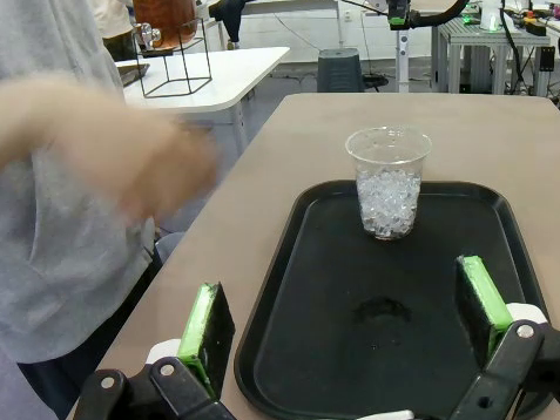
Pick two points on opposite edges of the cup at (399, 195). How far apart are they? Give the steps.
Physical size ≈ 12.4 cm
Edges: (384, 127), (408, 234)
Size in pixels = √((408 − 384)² + (234 − 127)²) = 110 px
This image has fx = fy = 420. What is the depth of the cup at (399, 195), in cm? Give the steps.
Depth = focal length × physical size ÷ size in pixels = 420 × 12.4 ÷ 110 = 47.3 cm
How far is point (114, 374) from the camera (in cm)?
9.4
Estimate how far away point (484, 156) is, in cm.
63.4
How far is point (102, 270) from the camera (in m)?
0.436
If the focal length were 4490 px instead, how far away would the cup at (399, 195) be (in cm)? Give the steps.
Depth = focal length × physical size ÷ size in pixels = 4490 × 12.4 ÷ 110 = 506.1 cm
